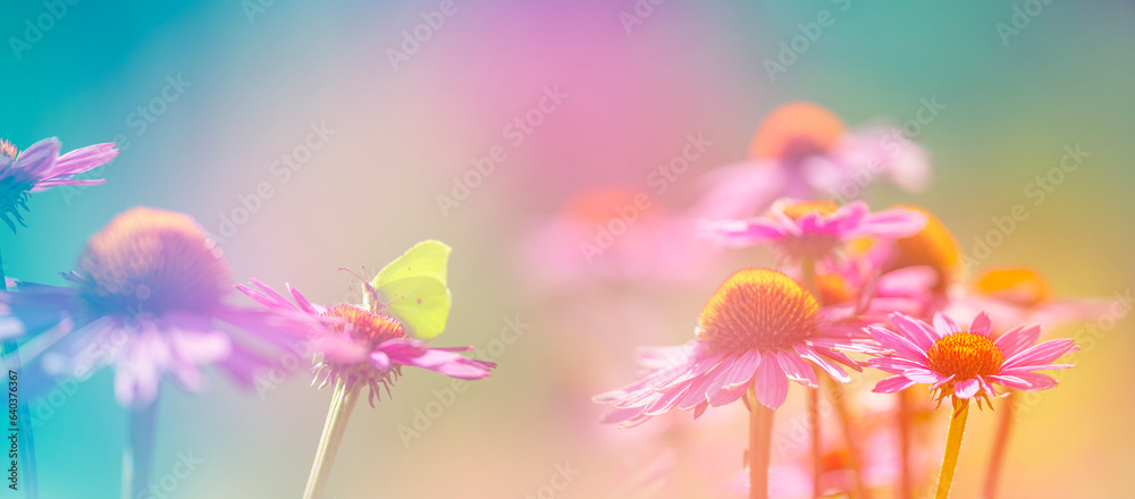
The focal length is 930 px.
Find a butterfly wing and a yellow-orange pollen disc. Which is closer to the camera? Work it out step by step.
Butterfly wing: at (417, 288), depth: about 30.5 cm
Yellow-orange pollen disc: at (152, 265), depth: about 24.7 cm
Comparison: 24.7 < 30.5
Closer to the camera: yellow-orange pollen disc
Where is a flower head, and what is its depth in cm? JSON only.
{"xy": [740, 351], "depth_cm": 30.2}
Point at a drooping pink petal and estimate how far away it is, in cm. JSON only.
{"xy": [891, 223], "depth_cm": 34.5}
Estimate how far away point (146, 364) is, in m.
0.202
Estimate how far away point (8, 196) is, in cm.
24.5
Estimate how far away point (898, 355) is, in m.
0.273
